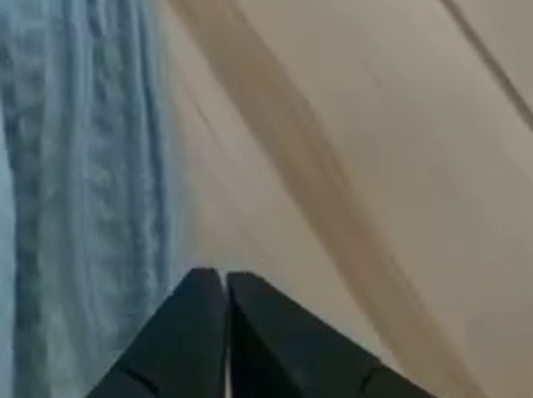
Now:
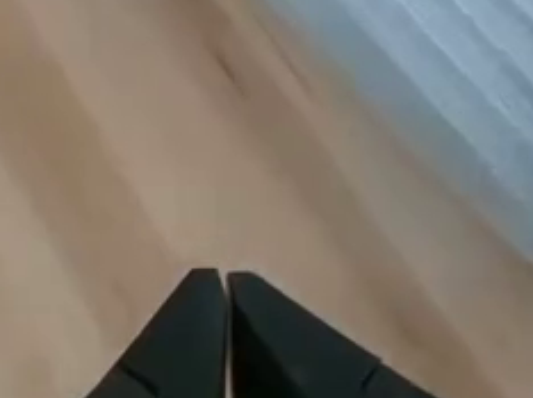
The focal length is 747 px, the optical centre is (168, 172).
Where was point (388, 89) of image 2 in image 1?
out of view
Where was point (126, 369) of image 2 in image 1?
on the gripper
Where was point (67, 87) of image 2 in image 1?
out of view
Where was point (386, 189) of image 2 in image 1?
out of view
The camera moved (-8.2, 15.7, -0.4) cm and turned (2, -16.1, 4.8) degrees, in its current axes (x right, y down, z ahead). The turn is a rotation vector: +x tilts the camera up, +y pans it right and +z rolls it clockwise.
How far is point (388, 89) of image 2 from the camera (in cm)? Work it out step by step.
Match in image 1: out of view, so can't triangulate
Estimated depth: about 15.9 cm
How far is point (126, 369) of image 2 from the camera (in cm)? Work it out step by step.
Match in image 1: it moves with the camera, so can't triangulate
Estimated depth: about 7.3 cm
